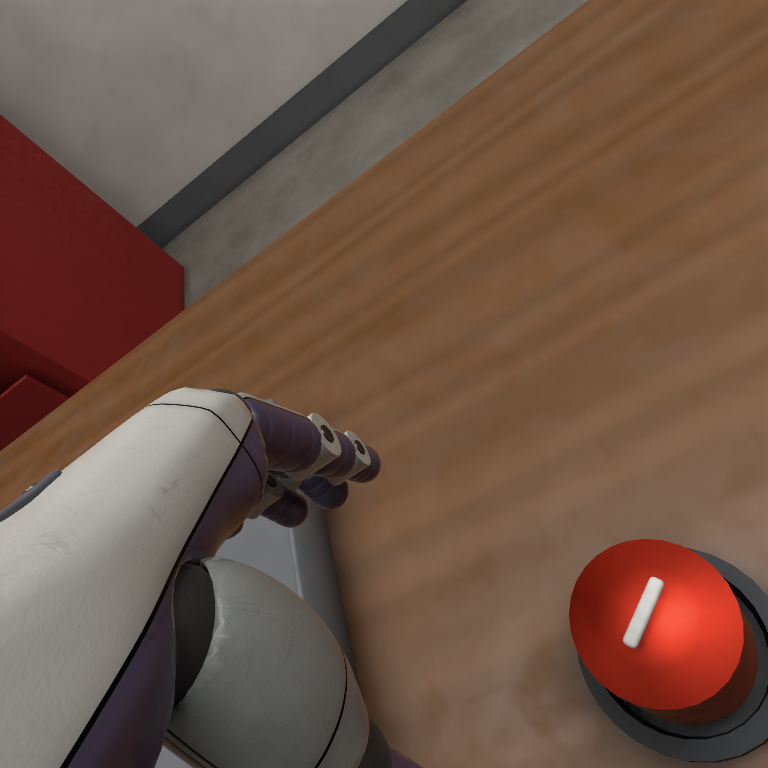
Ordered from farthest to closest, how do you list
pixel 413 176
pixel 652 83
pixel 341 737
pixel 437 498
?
1. pixel 413 176
2. pixel 652 83
3. pixel 437 498
4. pixel 341 737

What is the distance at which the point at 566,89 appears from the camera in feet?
1.873

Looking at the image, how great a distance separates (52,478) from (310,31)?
10.725 feet

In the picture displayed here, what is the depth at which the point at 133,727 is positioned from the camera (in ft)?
0.235

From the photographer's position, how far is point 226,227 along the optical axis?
122.11 inches

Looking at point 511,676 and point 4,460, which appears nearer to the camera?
point 511,676

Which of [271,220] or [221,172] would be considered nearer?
[271,220]

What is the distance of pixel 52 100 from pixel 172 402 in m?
3.366

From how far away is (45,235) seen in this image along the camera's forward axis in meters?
2.244

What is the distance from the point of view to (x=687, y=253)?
40.3cm

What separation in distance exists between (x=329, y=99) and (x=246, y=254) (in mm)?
989

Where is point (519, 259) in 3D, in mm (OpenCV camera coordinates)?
(112, -103, 488)

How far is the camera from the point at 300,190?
112.31 inches

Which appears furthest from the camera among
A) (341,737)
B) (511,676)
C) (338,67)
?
(338,67)

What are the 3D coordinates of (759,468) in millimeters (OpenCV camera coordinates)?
(199, 45, 312)

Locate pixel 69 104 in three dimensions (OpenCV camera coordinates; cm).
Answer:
(-151.0, -134.2, 283.1)

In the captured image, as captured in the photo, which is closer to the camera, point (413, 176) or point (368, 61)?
point (413, 176)

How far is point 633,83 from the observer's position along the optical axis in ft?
1.714

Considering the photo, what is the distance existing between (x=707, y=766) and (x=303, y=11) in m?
3.232

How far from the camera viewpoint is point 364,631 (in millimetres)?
390

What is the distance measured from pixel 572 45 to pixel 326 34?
8.863ft

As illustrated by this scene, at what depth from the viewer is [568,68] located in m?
0.587

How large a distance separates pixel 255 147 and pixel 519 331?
3.095 m
